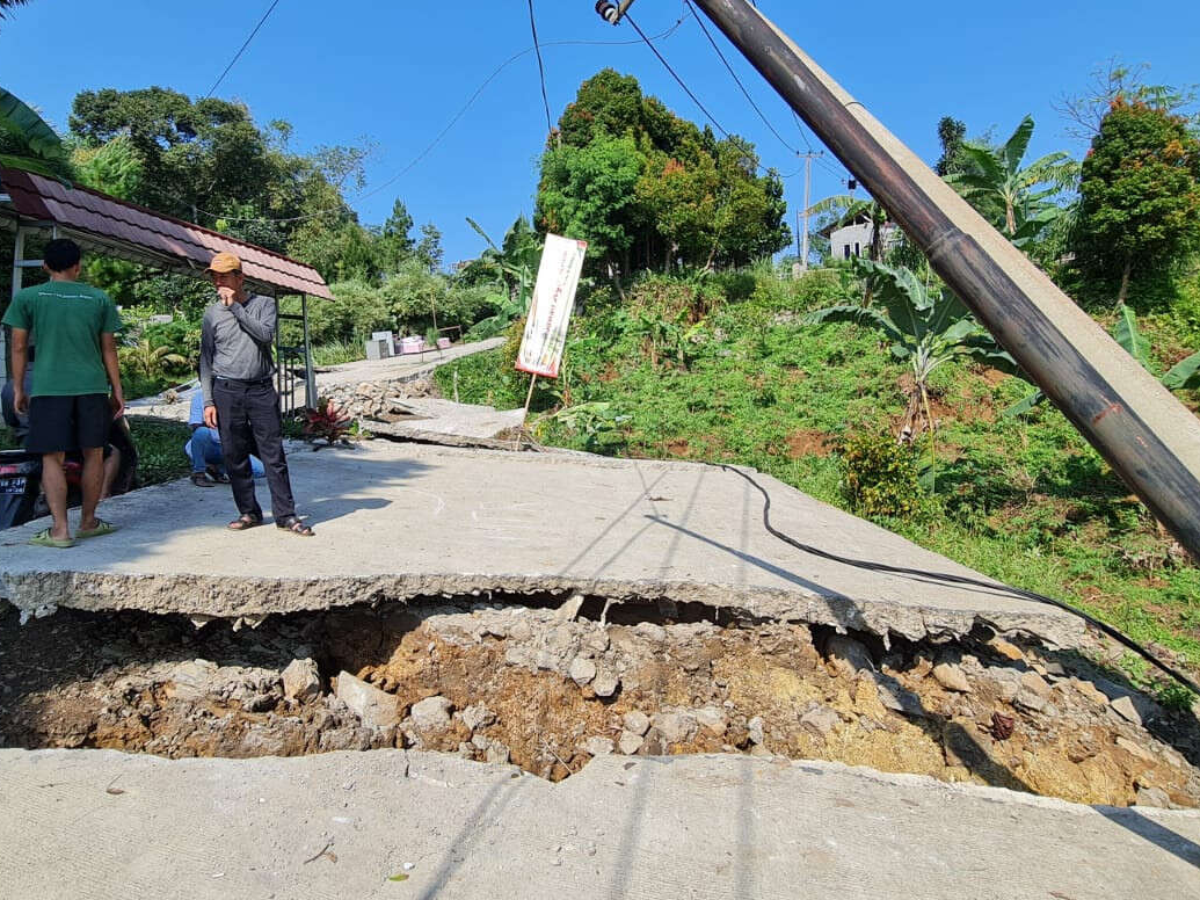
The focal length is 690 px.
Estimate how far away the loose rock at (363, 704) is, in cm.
279.3
